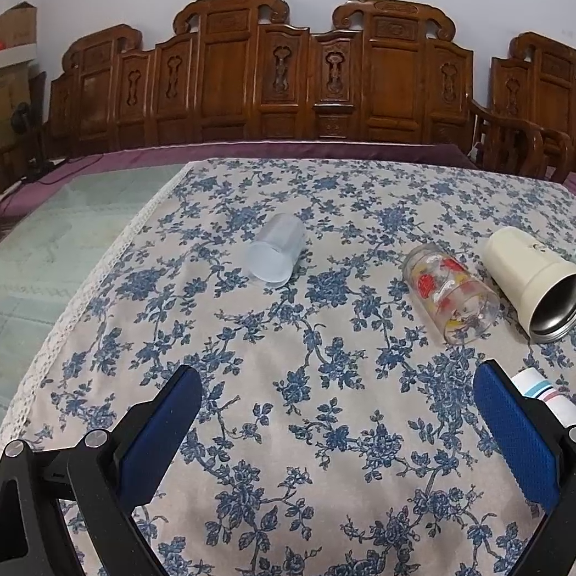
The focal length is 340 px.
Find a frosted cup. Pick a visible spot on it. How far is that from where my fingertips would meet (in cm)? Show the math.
Where the fingertips would meet: at (337, 358), depth ≈ 13.1 cm
Frosted cup: at (273, 252), depth ≈ 35.8 cm
Ahead = object depth - fingertip depth = 35.8 - 13.1 = 22.7 cm
Right of the fingertips ≈ -6.9 cm
Down from the fingertips ≈ -5.4 cm
Total distance = √(ahead² + right² + down²) = √(22.7² + (-6.9)² + (-5.4)²) = 24.3 cm
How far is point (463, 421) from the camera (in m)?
0.248
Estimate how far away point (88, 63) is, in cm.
108.6
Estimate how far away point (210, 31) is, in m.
1.106
